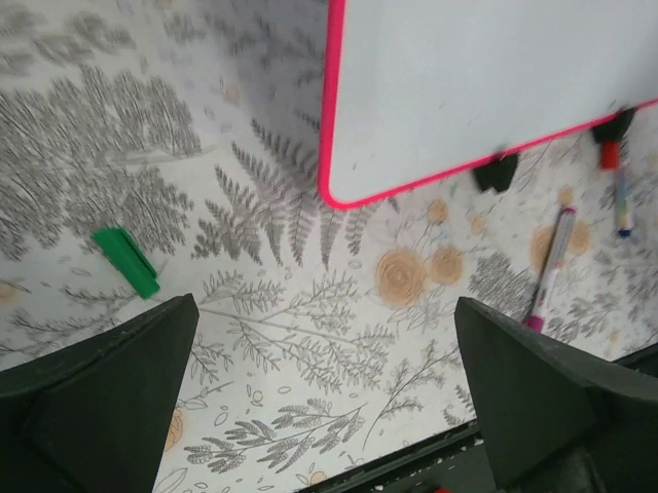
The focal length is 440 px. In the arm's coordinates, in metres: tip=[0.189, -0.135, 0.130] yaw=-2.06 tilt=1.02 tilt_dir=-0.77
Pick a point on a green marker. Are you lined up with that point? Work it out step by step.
Green marker: pixel (123, 254)
Spot straight below the gripper: (241, 299)
Offset right in the image ~ -0.064 m
Offset up in the image ~ 0.024 m
Image right, in the arm's axes = (cos(yaw), sin(yaw)) = (cos(-2.06), sin(-2.06)) = (-0.470, -0.883)
Image up, in the arm's axes = (-sin(yaw), cos(yaw)) = (0.883, -0.470)
Move = offset right * image right + offset up * image up = -0.064 * (-0.470, -0.883) + 0.024 * (0.883, -0.470) = (0.051, 0.045) m
Goal = tip + move = (0.189, -0.135) + (0.051, 0.045) = (0.240, -0.090) m
Length of the move = sqrt(0.051**2 + 0.045**2) = 0.068 m
Lined up (within 0.02 m)? 0.068 >= 0.02, so no
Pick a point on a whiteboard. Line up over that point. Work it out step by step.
Whiteboard: pixel (465, 79)
Spot straight below the gripper: (241, 299)
Offset right in the image ~ 0.105 m
Offset up in the image ~ 0.123 m
Image right, in the arm's axes = (cos(yaw), sin(yaw)) = (cos(-2.06), sin(-2.06)) = (-0.470, -0.883)
Image up, in the arm's axes = (-sin(yaw), cos(yaw)) = (0.883, -0.470)
Move = offset right * image right + offset up * image up = 0.105 * (-0.470, -0.883) + 0.123 * (0.883, -0.470) = (0.059, -0.151) m
Goal = tip + move = (0.189, -0.135) + (0.059, -0.151) = (0.248, -0.286) m
Length of the move = sqrt(0.059**2 + (-0.151)**2) = 0.162 m
Lined up before moving (within 0.02 m)? 0.162 >= 0.02, so no
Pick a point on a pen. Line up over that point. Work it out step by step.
Pen: pixel (541, 302)
Spot straight below the gripper: (241, 299)
Offset right in the image ~ 0.238 m
Offset up in the image ~ -0.004 m
Image right, in the arm's axes = (cos(yaw), sin(yaw)) = (cos(-2.06), sin(-2.06)) = (-0.470, -0.883)
Image up, in the arm's axes = (-sin(yaw), cos(yaw)) = (0.883, -0.470)
Move = offset right * image right + offset up * image up = 0.238 * (-0.470, -0.883) + (-0.004) * (0.883, -0.470) = (-0.115, -0.208) m
Goal = tip + move = (0.189, -0.135) + (-0.115, -0.208) = (0.074, -0.343) m
Length of the move = sqrt((-0.115)**2 + (-0.208)**2) = 0.238 m
Lined up before moving (within 0.02 m)? 0.238 >= 0.02, so no
